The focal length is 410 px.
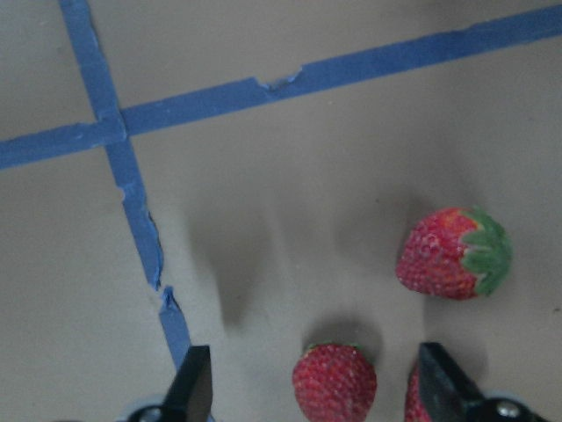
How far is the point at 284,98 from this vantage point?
143mm

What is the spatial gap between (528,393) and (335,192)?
121mm

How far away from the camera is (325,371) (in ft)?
0.478

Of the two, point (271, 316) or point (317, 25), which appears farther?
point (271, 316)

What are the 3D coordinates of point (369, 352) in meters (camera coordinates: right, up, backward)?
(0.036, -0.058, -0.168)

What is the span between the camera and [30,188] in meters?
0.151

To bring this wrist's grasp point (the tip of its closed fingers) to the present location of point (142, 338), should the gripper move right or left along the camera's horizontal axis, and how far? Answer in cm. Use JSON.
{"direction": "left", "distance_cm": 6.9}

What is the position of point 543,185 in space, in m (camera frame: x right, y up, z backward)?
(0.097, 0.010, -0.151)

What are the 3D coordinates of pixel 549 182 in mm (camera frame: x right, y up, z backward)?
(99, 11, -151)

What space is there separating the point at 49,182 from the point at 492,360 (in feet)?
0.619

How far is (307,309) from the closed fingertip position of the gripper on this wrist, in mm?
19

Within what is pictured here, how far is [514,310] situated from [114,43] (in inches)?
7.13

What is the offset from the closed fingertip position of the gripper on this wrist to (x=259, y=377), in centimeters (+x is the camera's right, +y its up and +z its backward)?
(-2.2, -1.2, -1.1)

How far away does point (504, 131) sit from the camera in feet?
0.480

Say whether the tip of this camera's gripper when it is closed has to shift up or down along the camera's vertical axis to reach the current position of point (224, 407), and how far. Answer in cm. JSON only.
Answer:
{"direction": "down", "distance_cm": 2.6}

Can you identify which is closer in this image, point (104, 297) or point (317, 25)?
point (317, 25)

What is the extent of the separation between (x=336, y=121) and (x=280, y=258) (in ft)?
0.183

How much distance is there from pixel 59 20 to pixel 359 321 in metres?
0.155

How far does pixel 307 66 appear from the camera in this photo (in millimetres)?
141

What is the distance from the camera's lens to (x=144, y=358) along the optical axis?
0.552 ft

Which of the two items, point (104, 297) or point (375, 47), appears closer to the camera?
point (375, 47)

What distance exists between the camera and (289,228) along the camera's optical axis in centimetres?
15.5

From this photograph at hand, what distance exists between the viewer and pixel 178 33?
0.139 metres

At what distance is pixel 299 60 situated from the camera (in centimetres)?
14.1

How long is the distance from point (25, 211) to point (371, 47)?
140 mm
